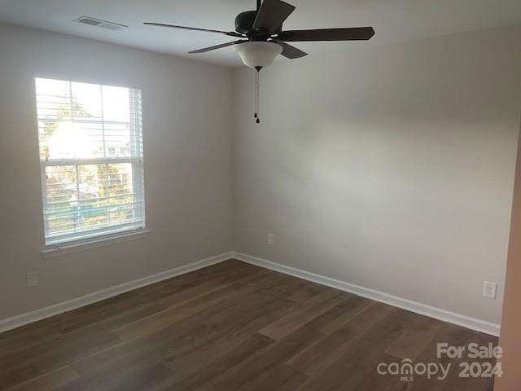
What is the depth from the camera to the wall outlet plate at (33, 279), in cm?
325.0
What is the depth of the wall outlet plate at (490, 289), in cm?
313.3
